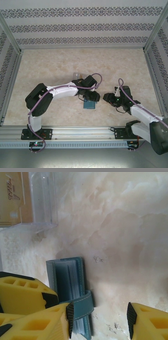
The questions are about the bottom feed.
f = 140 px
[request] Relative to my gripper, is the credit cards at <12, 196> on the left or the right?
[reply] That's left.
[request] How far must the end effector move forward until its tips are level with the credit cards at <12, 196>?
[reply] 17.5 cm along the approach axis.
[request] What up/down adjustment of the end effector, in its own frame, centers it on the credit cards at <12, 196>?
[reply] Just 6.5 cm up.
